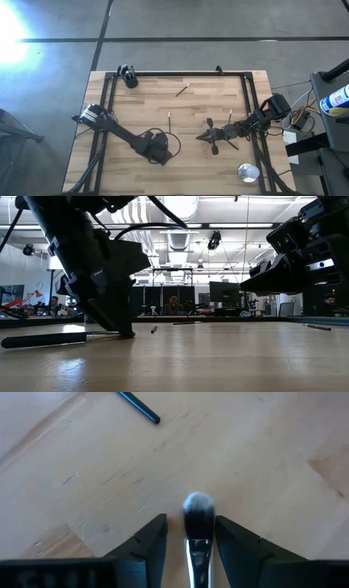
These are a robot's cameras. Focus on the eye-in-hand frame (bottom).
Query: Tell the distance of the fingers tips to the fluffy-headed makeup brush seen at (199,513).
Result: 1.0 centimetres
